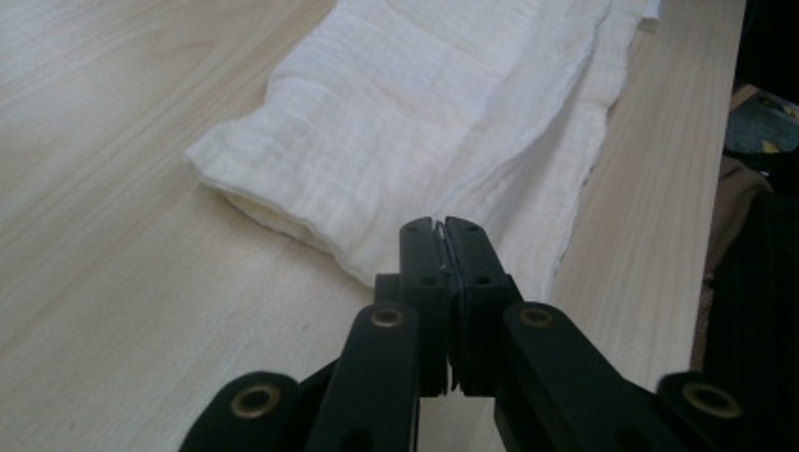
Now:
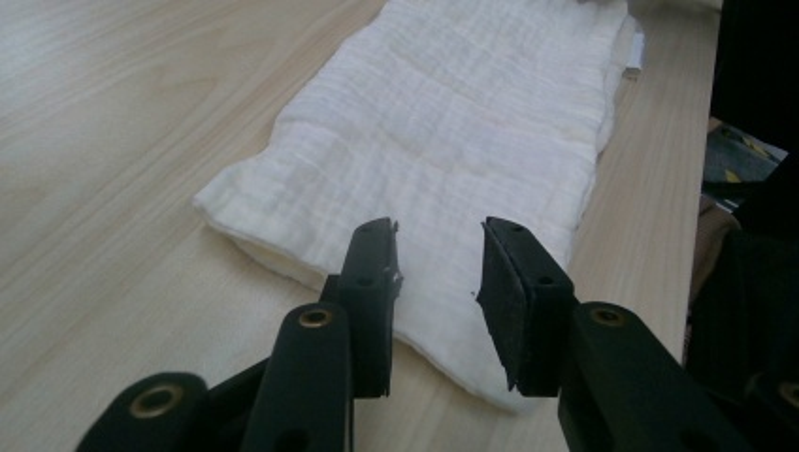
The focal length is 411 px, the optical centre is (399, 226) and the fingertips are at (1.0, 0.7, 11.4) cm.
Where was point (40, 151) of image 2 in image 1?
[40, 116]
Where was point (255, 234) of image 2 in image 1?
[241, 186]
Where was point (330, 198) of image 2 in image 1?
[320, 153]
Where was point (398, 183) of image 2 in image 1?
[392, 139]
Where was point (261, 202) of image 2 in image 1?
[249, 156]
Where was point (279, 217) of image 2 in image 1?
[267, 170]
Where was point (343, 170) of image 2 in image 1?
[335, 125]
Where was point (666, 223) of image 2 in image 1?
[683, 178]
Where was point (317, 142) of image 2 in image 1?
[308, 96]
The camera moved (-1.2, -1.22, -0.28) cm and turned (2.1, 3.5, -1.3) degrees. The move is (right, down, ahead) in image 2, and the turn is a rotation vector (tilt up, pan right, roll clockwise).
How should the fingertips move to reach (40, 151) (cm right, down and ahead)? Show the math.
Same point in image 1: (40, 116)
Lens distortion: small
Without the rotation = (40, 116) rotated by (-2.1, -3.5, 1.3) degrees = (0, 117)
Shift in x = 0 - 40 = -40 px
Pixels from centre = 0 - 399 = -399 px
Depth = (focal length * move right - pixels from centre * move ahead) / shift = (411 * (-1.2) - (-399) * (-0.28)) / (-40) = (-493.2 - 111.72) / (-40) = -604.92 / (-40) = 15.1 cm
Right of the camera ~ -13.4 cm
Down from the camera ~ -2.8 cm
From the fingertips = (right, down, depth) - fingertips = (-13.4, -2.8, 15.1) - (1.0, 0.7, 11.4) = (-14.4, -3.5, 3.7) cm
Between the fingers? no
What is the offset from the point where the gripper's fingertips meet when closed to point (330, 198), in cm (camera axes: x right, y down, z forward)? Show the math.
Same point in image 1: (320, 153)
Lens distortion: small
Without the rotation = (320, 153) rotated by (-2.1, -3.5, 1.3) degrees = (296, 165)
Shift in x = 296 - 330 = -34 px
Pixels from centre = 296 - 399 = -103 px
Depth = (focal length * move right - pixels from centre * move ahead) / shift = (411 * (-1.2) - (-103) * (-0.28)) / (-34) = (-493.2 - 28.84) / (-34) = -522.04 / (-34) = 15.4 cm
Right of the camera = (x - centre x) * depth / focal length = (330 - 399) * 15.4 / 411 = -2.6 cm
Down from the camera = (y - centre y) * depth / focal length = (198 - 226) * 15.4 / 411 = -1.0 cm
From the fingertips = (right, down, depth) - fingertips = (-2.6, -1.0, 15.4) - (1.0, 0.7, 11.4) = (-3.6, -1.7, 4.0) cm
Between the fingers? no
